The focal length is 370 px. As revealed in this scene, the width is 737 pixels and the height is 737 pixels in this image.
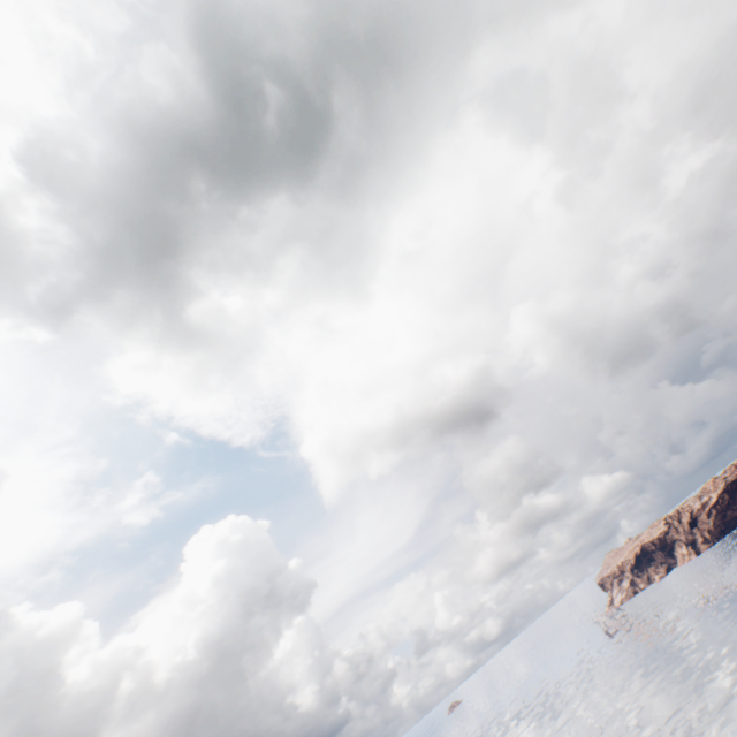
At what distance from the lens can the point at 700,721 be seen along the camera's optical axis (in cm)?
5809

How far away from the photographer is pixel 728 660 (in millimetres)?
67000

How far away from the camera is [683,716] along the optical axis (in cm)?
6228

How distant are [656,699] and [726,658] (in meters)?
15.9

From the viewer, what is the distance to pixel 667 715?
216 ft

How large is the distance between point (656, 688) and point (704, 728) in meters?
26.2

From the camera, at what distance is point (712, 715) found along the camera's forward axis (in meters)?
57.3

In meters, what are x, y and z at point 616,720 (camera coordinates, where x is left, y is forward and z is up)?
(-52.44, 77.88, -74.35)

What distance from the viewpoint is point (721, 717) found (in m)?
55.3

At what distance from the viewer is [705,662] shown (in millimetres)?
71938

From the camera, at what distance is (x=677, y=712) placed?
6456 cm

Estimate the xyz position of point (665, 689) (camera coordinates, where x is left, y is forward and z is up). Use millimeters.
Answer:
(-59899, 74438, -64784)

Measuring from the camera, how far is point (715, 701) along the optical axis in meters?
59.6

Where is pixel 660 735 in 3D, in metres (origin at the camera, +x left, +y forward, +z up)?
(-49.54, 62.53, -62.24)
